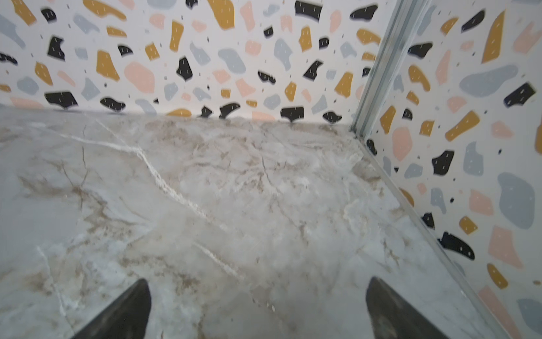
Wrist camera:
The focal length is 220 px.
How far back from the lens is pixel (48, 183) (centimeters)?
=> That's 28 cm.
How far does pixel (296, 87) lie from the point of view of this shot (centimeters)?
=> 49 cm from the camera.
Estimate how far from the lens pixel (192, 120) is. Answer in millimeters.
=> Depth: 444 mm.
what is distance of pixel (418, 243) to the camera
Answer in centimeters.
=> Roughly 30 cm from the viewpoint.
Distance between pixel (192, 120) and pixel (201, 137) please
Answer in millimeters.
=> I'd say 63 mm.
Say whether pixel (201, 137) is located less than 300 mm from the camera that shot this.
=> no
